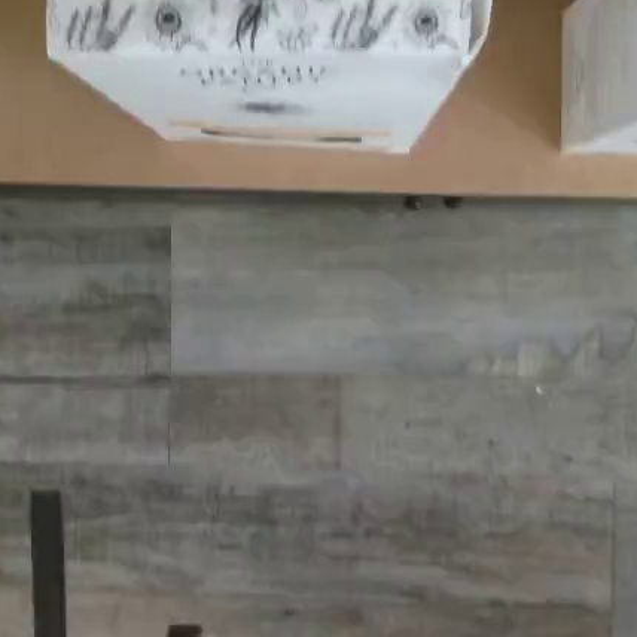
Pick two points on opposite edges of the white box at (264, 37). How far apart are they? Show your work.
Real size ≈ 12.1 cm
Edges: (48, 37), (484, 37)
Apparent size = 484 - 48 = 436 px
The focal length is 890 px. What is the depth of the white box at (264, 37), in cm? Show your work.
Depth = focal length * real size / apparent size = 890 * 12.1 / 436 = 24.7 cm
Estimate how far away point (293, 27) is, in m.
0.248
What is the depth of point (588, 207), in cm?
49.5
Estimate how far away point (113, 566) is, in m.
0.518
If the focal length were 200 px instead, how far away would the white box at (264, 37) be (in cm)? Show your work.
Depth = focal length * real size / apparent size = 200 * 12.1 / 436 = 5.6 cm
